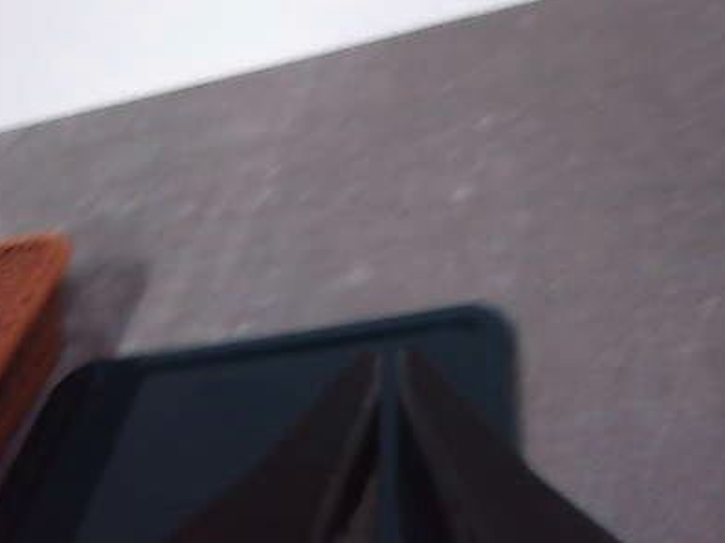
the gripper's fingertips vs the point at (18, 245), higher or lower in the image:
Lower
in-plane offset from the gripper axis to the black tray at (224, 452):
Left by 7.9 centimeters, down by 20.5 centimeters
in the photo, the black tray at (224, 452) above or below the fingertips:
Below
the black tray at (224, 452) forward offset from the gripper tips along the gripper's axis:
22.9 centimeters
